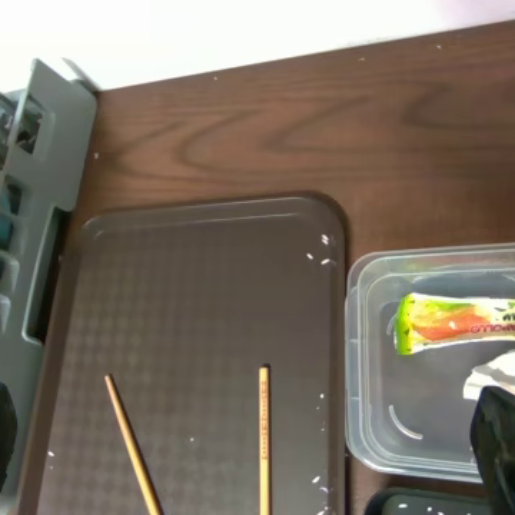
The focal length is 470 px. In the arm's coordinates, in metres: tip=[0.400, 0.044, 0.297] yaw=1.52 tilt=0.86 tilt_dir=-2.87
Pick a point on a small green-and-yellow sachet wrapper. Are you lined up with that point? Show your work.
Small green-and-yellow sachet wrapper: at (439, 321)
Going straight down, the gripper lands at: (374, 434)
Offset right in the picture ≈ 0.056 m
Offset up in the picture ≈ 0.077 m
Picture right, in the arm's axes = (cos(yaw), sin(yaw)) = (cos(1.52), sin(1.52)) = (0.051, 0.999)
Picture up, in the arm's axes = (-sin(yaw), cos(yaw)) = (-0.999, 0.051)
Move = offset right * picture right + offset up * picture up = 0.056 * (0.051, 0.999) + 0.077 * (-0.999, 0.051) = (-0.074, 0.060) m
Target = tip + move = (0.400, 0.044) + (-0.074, 0.060) = (0.326, 0.104) m
Distance to move = sqrt((-0.074)^2 + 0.060^2) = 0.095 m
Lined up (within 0.02 m)? 0.095 >= 0.02, so no
